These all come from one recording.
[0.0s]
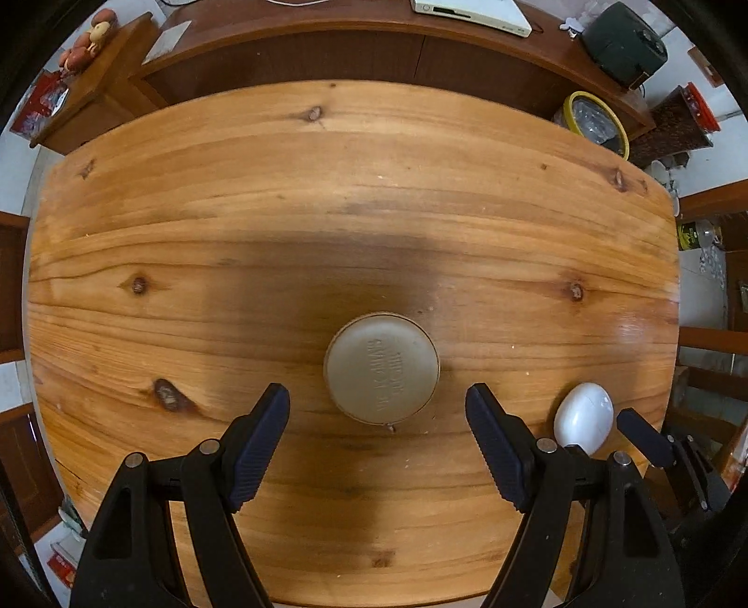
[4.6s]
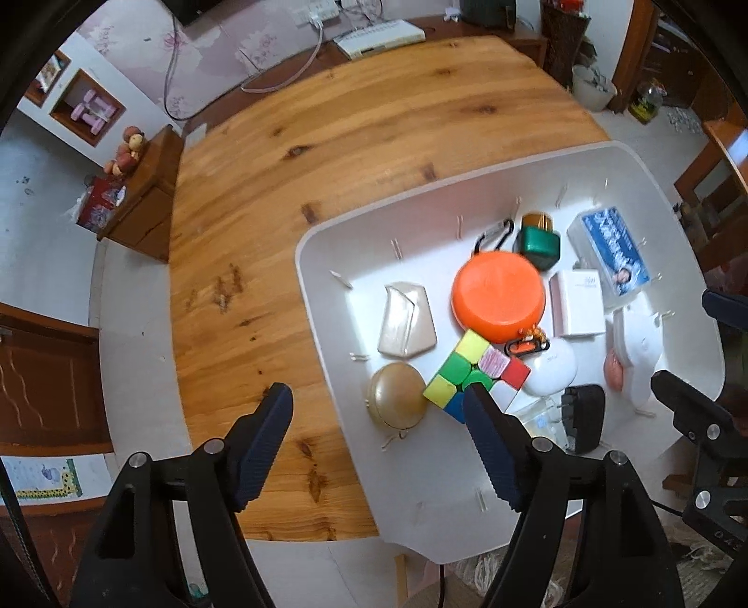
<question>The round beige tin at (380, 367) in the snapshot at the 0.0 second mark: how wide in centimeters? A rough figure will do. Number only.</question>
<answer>5</answer>
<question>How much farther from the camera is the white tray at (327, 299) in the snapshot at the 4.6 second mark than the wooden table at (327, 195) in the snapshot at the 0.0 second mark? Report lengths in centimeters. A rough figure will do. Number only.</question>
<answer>8</answer>
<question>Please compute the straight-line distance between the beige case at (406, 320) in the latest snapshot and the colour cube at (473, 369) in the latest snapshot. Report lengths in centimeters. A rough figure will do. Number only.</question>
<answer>7</answer>
